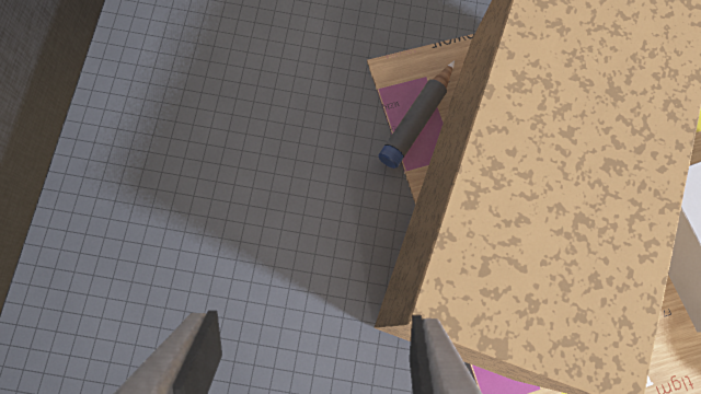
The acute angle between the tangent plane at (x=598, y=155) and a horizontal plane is 0°.
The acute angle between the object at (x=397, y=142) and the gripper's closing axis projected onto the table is 58°.
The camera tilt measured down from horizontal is 75°.
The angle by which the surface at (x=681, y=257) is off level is 90°.
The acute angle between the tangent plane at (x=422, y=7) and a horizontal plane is 0°.
